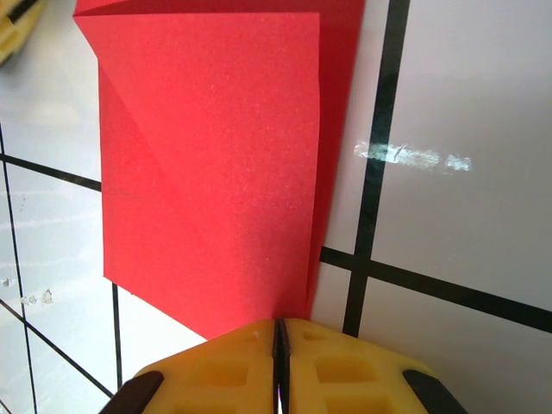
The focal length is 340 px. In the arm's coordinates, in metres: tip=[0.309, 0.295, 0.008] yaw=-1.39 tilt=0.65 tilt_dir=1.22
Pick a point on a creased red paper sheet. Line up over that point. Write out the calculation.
Creased red paper sheet: at (219, 148)
Going straight down, the gripper lands at: (284, 335)
Offset right in the image ≈ -0.015 m
Offset up in the image ≈ 0.051 m
Image right, in the arm's axes = (cos(yaw), sin(yaw)) = (cos(-1.39), sin(-1.39)) = (0.180, -0.984)
Image up, in the arm's axes = (-sin(yaw), cos(yaw)) = (0.984, 0.180)
Move = offset right * image right + offset up * image up = -0.015 * (0.180, -0.984) + 0.051 * (0.984, 0.180) = (0.047, 0.024) m
Target = tip + move = (0.309, 0.295) + (0.047, 0.024) = (0.356, 0.319) m
Distance to move = sqrt(0.047^2 + 0.024^2) = 0.053 m
Lined up before the move (within 0.02 m)? 0.053 >= 0.02, so no
